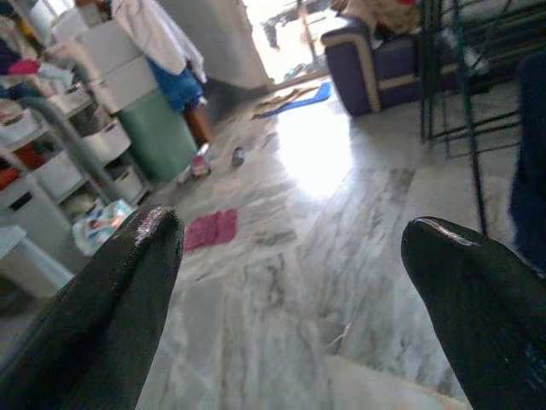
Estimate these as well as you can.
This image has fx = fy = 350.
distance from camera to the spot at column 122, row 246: 7.2 centimetres
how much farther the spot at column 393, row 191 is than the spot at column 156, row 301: 124.6 centimetres
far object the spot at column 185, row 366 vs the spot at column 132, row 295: the spot at column 185, row 366
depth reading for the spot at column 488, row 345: 6.8 centimetres
